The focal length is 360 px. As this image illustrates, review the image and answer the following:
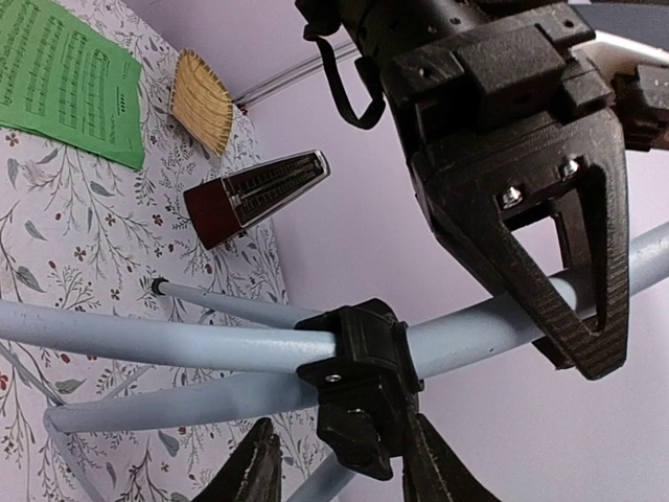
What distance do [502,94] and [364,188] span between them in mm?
620

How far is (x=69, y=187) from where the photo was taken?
287 millimetres

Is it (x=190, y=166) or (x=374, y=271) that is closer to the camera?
(x=190, y=166)

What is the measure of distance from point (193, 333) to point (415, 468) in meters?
0.066

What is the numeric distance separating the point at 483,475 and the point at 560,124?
0.622 m

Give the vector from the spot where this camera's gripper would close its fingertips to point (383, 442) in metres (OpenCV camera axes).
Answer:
(0.013, 0.005, 0.002)

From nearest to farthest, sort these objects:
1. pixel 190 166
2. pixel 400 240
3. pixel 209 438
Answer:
pixel 209 438, pixel 190 166, pixel 400 240

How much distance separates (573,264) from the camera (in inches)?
4.55

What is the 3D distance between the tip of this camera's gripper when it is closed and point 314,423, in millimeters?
558

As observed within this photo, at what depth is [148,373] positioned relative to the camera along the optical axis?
12.27 inches

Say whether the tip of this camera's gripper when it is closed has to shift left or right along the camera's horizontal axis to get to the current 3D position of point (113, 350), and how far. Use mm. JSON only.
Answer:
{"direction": "left", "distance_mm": 65}

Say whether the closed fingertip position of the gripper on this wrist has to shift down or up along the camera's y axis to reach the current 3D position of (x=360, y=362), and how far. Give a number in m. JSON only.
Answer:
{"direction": "up", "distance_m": 0.023}

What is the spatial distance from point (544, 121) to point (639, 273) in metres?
0.061

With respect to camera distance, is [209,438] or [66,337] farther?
[209,438]

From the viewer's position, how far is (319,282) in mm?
678

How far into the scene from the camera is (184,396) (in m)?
0.130

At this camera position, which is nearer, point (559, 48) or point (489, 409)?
point (559, 48)

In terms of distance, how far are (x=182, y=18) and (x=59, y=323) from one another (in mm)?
731

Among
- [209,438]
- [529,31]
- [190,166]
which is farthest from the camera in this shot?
[190,166]

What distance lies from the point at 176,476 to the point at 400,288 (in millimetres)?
464

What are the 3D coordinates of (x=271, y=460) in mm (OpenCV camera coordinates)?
(-15, 49, 72)

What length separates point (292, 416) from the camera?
530 mm

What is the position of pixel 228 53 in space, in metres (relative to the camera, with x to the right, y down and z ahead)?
(-0.245, -0.443, 0.702)

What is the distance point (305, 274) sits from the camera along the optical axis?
2.270 feet

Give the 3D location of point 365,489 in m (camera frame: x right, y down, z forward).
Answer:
(0.054, 0.444, 0.553)

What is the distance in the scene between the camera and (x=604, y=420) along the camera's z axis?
43.9cm

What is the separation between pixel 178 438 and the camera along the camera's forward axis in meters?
0.308
